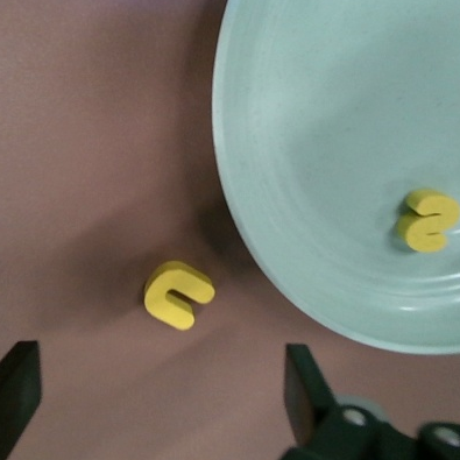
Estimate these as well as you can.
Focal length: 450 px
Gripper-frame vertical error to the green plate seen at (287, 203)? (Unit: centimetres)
Up by 5.5 cm.

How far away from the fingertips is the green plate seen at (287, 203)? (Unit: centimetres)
7.2 cm.

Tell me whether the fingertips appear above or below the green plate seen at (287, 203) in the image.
Below.

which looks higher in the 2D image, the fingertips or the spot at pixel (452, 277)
The spot at pixel (452, 277).

